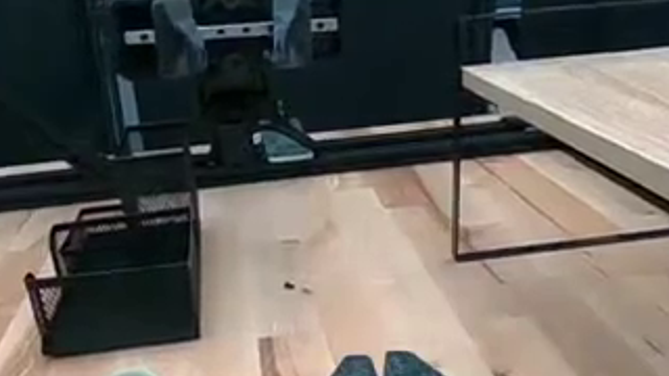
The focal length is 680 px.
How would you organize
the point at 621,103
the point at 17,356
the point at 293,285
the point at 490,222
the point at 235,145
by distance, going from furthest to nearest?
1. the point at 235,145
2. the point at 490,222
3. the point at 293,285
4. the point at 17,356
5. the point at 621,103

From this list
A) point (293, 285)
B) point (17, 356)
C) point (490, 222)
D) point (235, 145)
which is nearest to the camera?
point (17, 356)

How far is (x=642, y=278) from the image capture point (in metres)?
0.485

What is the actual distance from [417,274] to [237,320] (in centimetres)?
14.3

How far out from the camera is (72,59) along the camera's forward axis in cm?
146.2

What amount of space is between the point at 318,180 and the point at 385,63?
0.889 meters

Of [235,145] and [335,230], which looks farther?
[235,145]

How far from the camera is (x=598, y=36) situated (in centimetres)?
160.6

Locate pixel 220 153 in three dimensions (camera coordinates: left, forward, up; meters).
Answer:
(0.124, 0.737, 0.036)

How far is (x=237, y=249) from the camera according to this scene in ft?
1.893

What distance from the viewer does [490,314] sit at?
1.477ft

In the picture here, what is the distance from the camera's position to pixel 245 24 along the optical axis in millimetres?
559

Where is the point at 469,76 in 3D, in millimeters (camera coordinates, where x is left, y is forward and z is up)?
(-91, 472, 74)

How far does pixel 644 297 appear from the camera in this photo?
45.9 centimetres

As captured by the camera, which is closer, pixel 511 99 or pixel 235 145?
pixel 511 99

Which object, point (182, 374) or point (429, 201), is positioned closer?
point (182, 374)

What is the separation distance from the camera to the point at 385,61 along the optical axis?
1.575 m

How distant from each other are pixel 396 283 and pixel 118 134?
112.6 centimetres

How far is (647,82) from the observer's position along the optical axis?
0.403 m

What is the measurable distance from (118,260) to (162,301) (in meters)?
0.101

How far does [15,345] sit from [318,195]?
336mm

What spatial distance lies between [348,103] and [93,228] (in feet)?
3.426

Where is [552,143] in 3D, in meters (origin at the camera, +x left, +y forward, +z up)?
(-0.249, 0.792, 0.049)
